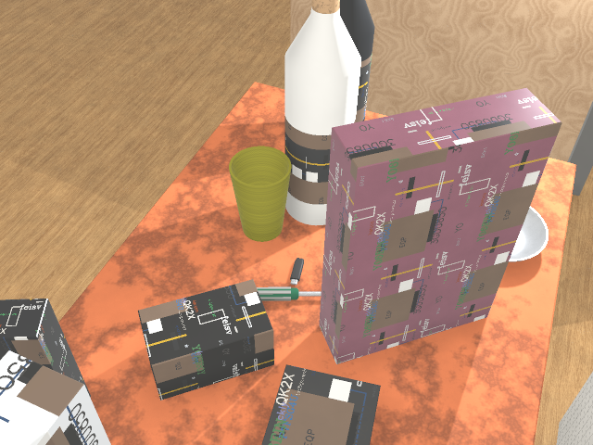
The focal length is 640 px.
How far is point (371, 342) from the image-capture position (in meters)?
0.714

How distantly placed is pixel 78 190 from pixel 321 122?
4.593ft

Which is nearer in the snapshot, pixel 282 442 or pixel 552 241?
pixel 282 442

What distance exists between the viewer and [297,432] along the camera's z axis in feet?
2.061

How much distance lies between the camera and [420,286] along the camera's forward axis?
66.6 centimetres

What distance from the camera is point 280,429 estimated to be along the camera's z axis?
0.630 m

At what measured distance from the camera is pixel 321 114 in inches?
29.09

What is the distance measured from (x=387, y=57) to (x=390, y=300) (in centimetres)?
65.4

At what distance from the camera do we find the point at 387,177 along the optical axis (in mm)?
530

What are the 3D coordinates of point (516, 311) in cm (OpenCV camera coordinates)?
(27.0, 10.9, 77.6)

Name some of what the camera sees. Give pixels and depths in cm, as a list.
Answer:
- bottle (317, 106): 73.1 cm
- box (426, 217): 58.7 cm
- cup (260, 199): 78.3 cm

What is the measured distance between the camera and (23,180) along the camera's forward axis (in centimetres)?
199.5

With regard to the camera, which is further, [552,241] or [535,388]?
[552,241]

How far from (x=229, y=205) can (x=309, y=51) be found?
0.913 feet

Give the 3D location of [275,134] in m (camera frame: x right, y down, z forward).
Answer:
(-0.032, -0.137, 1.008)

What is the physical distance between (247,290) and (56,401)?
0.878ft

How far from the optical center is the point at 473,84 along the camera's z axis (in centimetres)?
115.5

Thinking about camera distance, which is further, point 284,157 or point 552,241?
point 552,241
